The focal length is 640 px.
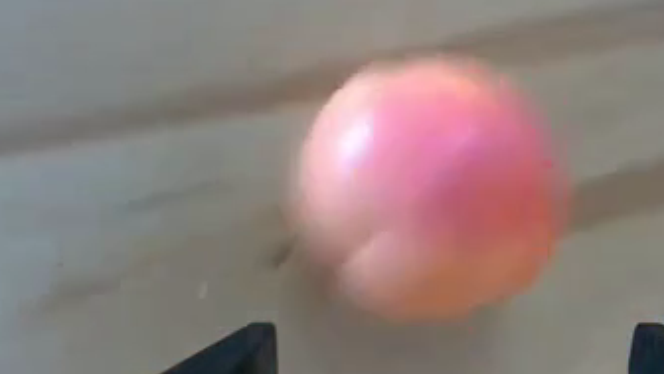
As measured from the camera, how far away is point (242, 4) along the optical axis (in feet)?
0.50

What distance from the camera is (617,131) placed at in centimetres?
16.2

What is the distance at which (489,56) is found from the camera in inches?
6.25

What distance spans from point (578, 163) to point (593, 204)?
12 mm

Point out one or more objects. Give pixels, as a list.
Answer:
- pink-orange peach (431,185)

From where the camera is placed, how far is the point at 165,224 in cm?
15.3

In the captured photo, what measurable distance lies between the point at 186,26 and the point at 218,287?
0.196 ft

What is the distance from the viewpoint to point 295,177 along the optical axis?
155mm

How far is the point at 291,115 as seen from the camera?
0.507 ft

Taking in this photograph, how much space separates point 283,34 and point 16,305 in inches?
3.38

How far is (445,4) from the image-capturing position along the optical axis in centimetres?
15.7

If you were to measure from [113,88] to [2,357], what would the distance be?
6.5 centimetres

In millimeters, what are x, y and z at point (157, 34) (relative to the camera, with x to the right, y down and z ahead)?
(-38, -33, 152)

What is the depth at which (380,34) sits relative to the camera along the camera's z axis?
0.513ft

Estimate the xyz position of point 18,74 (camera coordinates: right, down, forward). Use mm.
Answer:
(-67, -24, 149)
